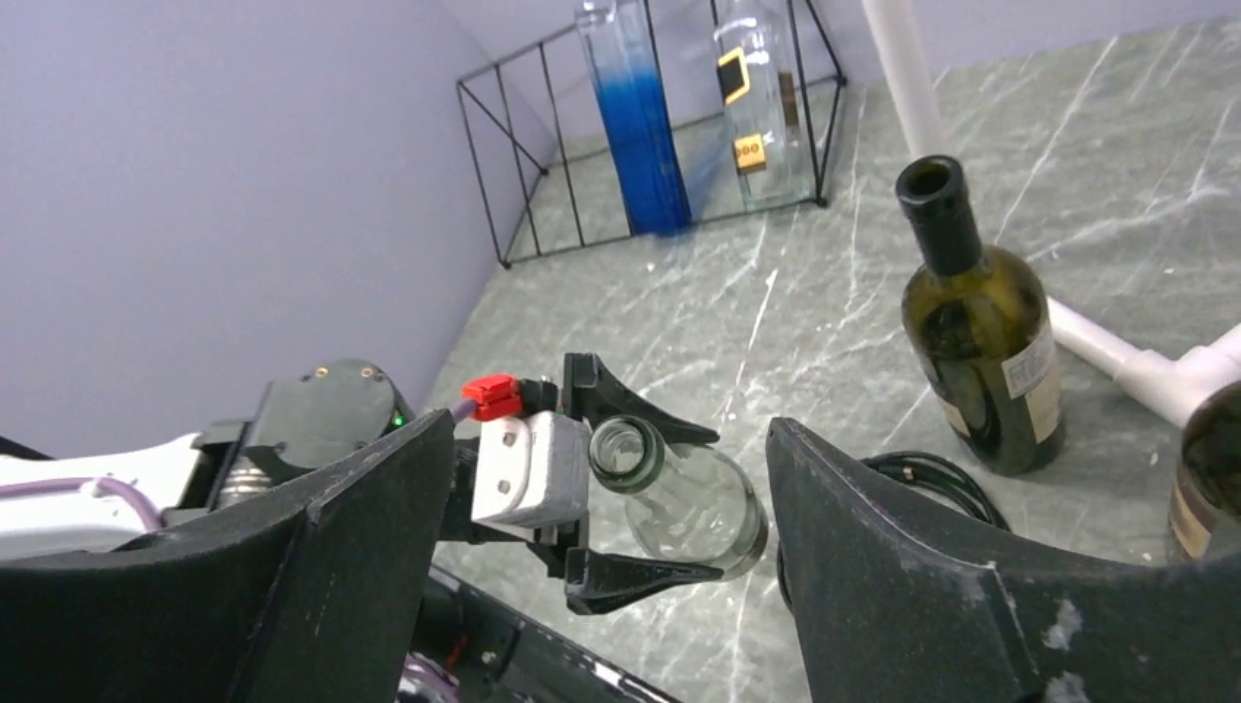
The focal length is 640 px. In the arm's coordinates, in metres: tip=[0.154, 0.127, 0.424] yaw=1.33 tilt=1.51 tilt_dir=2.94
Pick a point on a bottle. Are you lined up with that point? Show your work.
Bottle: pixel (975, 299)
Spot straight below the gripper: (971, 673)
Error right in the image ≈ 0.084 m
Error up in the image ≈ 0.143 m
Image right, in the arm's axes = (cos(yaw), sin(yaw)) = (cos(1.33), sin(1.33)) = (0.238, 0.971)
Image up, in the arm's axes = (-sin(yaw), cos(yaw)) = (-0.971, 0.238)
Move = error right · image right + error up · image up = 0.084 · (0.238, 0.971) + 0.143 · (-0.971, 0.238) = (-0.119, 0.116) m
Goal = tip + move = (0.154, 0.127) + (-0.119, 0.116) = (0.035, 0.243) m
Length of the move = √((-0.119)² + 0.116²) = 0.166 m
Lined up (within 0.02 m)? 0.166 ≥ 0.02, so no
